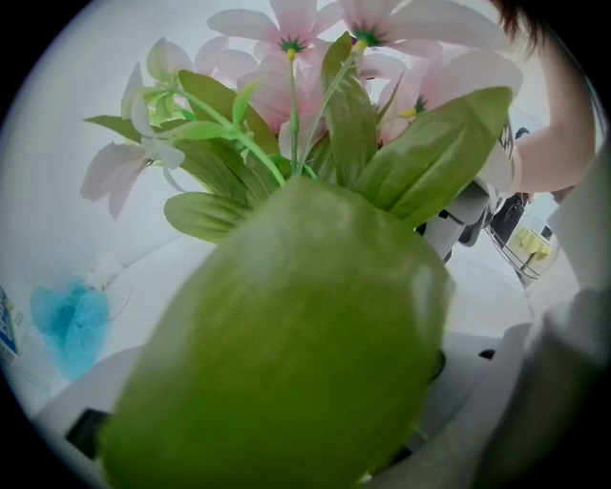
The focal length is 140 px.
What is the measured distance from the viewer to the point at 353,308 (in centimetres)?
6.2
